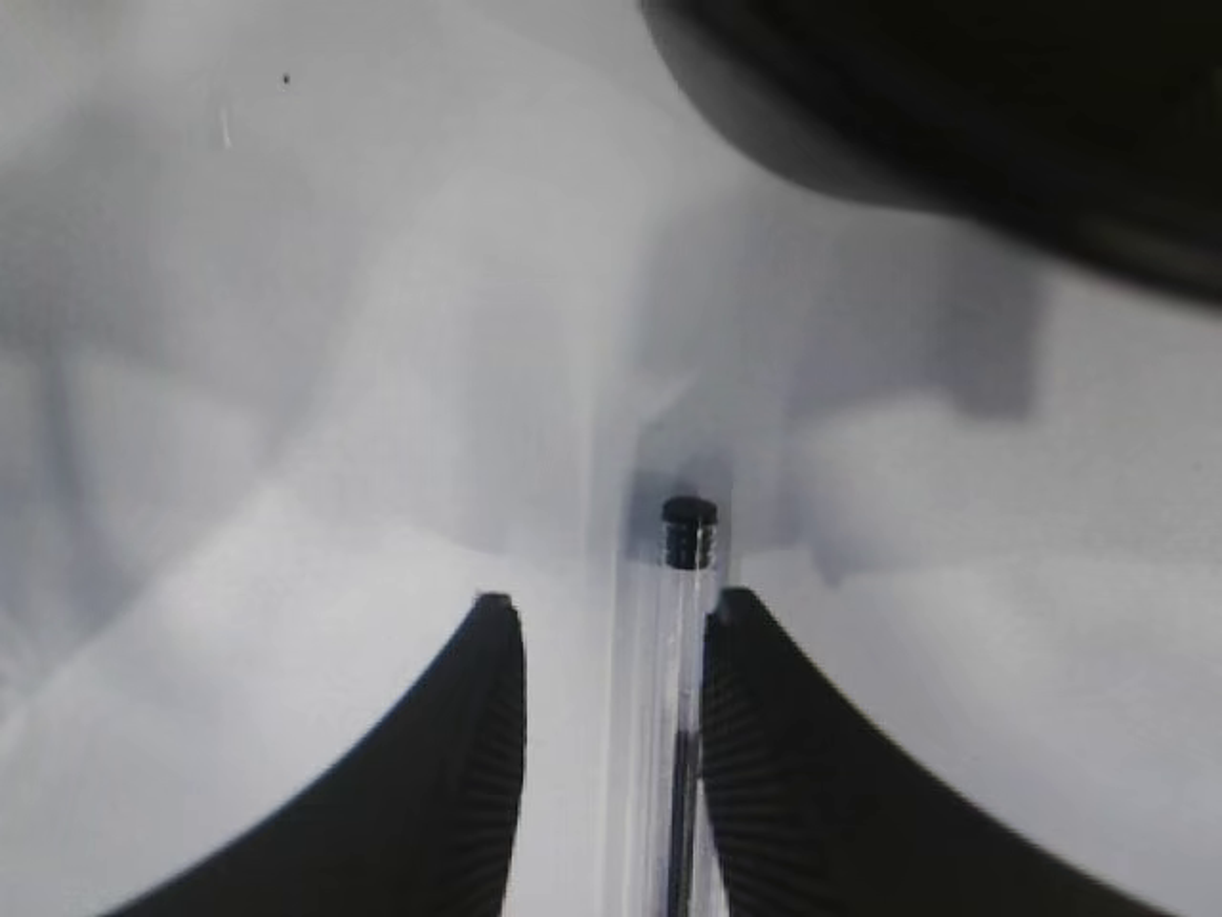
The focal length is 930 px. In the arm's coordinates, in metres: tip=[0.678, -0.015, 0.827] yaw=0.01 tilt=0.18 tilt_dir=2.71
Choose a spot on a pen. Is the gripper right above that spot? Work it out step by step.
Pen: at (667, 709)
Where the gripper would land: (630, 531)
Offset right in the image ≈ 0.007 m
Offset up in the image ≈ -0.030 m
Image right, in the arm's axes = (cos(yaw), sin(yaw)) = (cos(0.01), sin(0.01)) = (1.000, 0.010)
Image up, in the arm's axes = (-sin(yaw), cos(yaw)) = (-0.010, 1.000)
Move = offset right × image right + offset up × image up = 0.007 × (1.000, 0.010) + (-0.030) × (-0.010, 1.000) = (0.007, -0.030) m
Goal = tip + move = (0.678, -0.015) + (0.007, -0.030) = (0.685, -0.045) m
Length of the move = √(0.007² + (-0.030)²) = 0.031 m
Lined up (within 0.02 m)? 0.031 ≥ 0.02, so no
